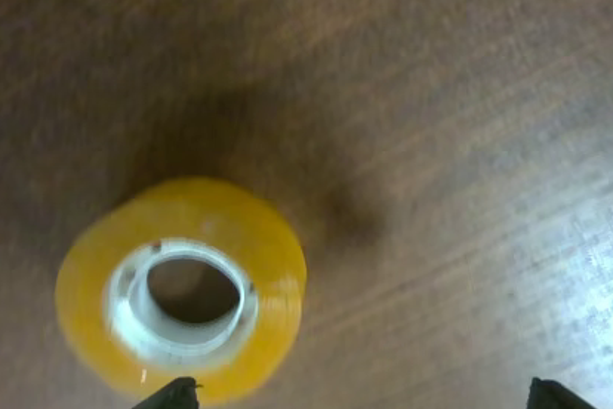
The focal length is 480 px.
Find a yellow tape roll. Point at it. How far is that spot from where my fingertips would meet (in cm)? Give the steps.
Where the fingertips would meet: pixel (366, 403), depth ≈ 9.5 cm
Yellow tape roll: pixel (196, 220), depth ≈ 10.5 cm
Ahead = object depth - fingertip depth = 10.5 - 9.5 = 1.0 cm
Right of the fingertips ≈ -3.7 cm
Down from the fingertips ≈ -3.6 cm
Distance = sqrt(ahead^2 + right^2 + down^2) = sqrt(1.0^2 + (-3.7)^2 + (-3.6)^2) = 5.3 cm
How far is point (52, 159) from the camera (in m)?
0.12
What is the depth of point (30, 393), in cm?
14.1
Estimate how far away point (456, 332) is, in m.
0.14
